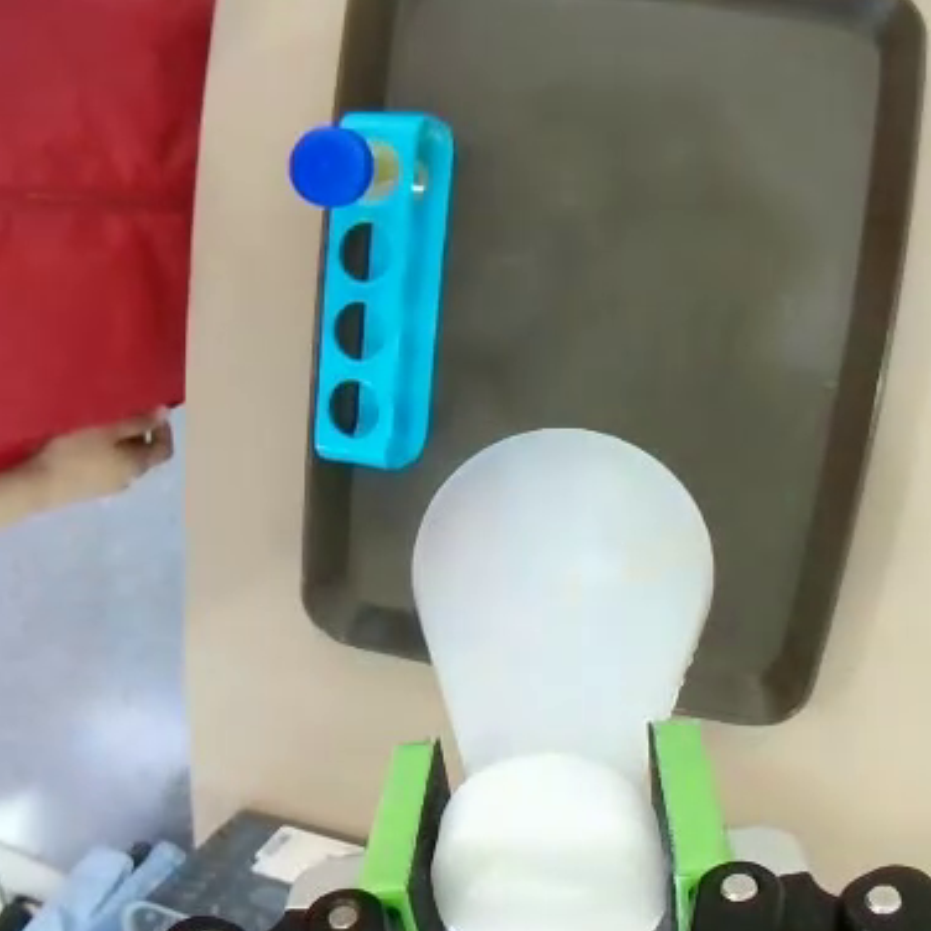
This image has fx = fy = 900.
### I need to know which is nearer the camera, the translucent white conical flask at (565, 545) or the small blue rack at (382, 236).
the translucent white conical flask

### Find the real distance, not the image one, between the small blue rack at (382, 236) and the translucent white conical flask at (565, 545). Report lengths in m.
0.255 metres

